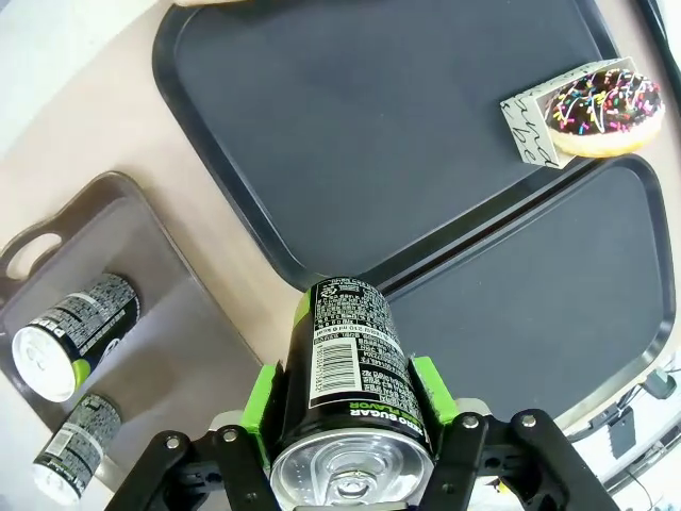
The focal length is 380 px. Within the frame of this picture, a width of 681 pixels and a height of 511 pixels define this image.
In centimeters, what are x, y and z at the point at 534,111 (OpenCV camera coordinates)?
(12.2, -10.6, 21.4)

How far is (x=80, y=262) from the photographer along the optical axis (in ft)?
0.890

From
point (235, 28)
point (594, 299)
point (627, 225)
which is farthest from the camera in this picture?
point (594, 299)

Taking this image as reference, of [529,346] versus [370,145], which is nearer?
[370,145]

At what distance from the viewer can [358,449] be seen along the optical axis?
0.096m

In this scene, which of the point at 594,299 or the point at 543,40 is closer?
the point at 543,40

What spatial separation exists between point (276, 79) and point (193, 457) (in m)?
0.237

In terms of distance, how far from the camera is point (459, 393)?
34.4 cm

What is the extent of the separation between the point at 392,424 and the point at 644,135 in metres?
0.219

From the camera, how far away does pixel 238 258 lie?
0.283 metres

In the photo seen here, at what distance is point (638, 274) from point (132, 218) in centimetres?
47.4

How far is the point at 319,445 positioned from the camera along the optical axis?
0.309ft

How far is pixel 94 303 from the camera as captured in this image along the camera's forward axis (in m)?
0.223

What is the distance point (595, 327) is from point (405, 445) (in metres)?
0.336

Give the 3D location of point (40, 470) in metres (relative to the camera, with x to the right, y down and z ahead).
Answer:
(-0.250, 0.159, 0.210)

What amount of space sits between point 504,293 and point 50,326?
336 mm

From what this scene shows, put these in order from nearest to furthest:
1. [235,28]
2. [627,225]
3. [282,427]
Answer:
[282,427], [235,28], [627,225]

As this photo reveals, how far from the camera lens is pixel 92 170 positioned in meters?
0.248

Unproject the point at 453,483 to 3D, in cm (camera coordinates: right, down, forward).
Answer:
(2.5, 4.8, 7.8)

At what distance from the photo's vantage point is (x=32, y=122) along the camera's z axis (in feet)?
0.739

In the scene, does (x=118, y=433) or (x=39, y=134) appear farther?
(x=118, y=433)

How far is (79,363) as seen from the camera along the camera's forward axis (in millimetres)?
185

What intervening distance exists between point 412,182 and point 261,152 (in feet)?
0.363
